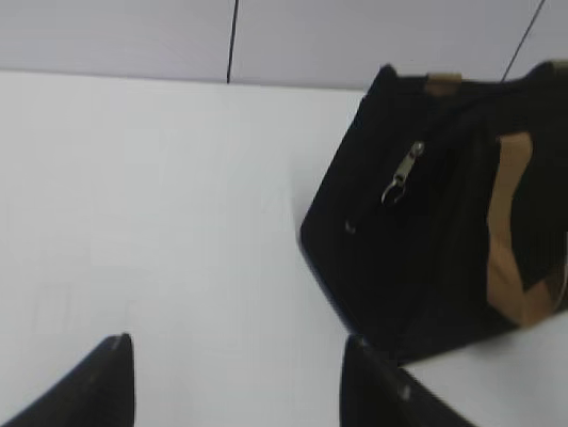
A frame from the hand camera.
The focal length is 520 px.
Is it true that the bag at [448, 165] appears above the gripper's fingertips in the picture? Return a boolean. True
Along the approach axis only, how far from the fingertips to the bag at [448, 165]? 230 mm
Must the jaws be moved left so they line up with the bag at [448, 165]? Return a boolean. False
